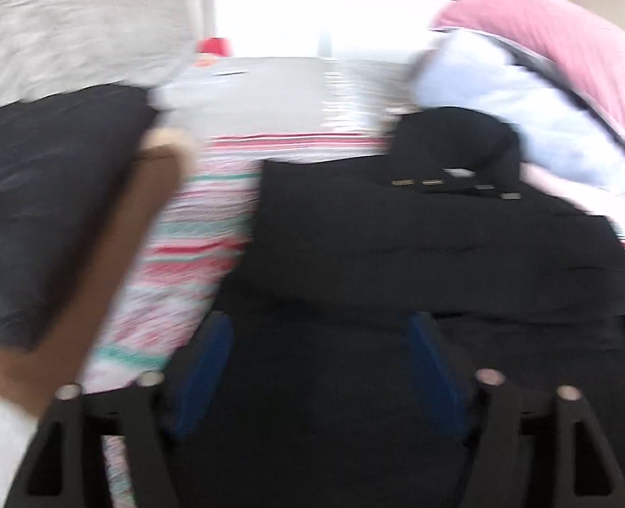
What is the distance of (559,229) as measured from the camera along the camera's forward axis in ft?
1.071

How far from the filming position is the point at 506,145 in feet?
1.386

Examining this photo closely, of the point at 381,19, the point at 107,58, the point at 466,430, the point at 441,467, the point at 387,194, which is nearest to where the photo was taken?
the point at 466,430

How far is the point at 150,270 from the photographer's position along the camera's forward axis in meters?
0.303

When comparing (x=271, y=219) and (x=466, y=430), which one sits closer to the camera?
(x=466, y=430)

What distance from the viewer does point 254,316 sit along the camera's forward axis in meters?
0.252

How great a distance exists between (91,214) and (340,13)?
2.144 m

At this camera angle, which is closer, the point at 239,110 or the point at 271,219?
the point at 271,219

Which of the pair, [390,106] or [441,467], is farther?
[390,106]

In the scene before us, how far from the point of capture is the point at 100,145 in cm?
22.5

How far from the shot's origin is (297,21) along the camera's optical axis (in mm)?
1642

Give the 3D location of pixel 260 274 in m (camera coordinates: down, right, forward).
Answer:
(0.019, -0.049, 0.281)

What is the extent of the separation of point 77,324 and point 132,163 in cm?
18.0

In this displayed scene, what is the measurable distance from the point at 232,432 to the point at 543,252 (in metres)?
0.365

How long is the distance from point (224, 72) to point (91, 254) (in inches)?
38.84

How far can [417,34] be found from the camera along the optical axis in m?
1.619

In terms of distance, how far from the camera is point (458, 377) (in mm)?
73

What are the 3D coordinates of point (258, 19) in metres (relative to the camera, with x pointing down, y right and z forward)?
(-1.617, -0.391, 1.618)

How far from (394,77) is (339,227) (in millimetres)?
938

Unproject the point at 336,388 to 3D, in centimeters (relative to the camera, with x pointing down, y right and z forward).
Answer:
(10.0, 1.7, 20.9)

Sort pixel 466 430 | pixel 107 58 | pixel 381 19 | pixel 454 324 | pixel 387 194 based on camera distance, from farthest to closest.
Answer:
pixel 381 19 > pixel 107 58 > pixel 387 194 > pixel 454 324 > pixel 466 430

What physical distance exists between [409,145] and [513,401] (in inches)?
19.28

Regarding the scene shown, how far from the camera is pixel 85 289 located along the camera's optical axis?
0.711ft
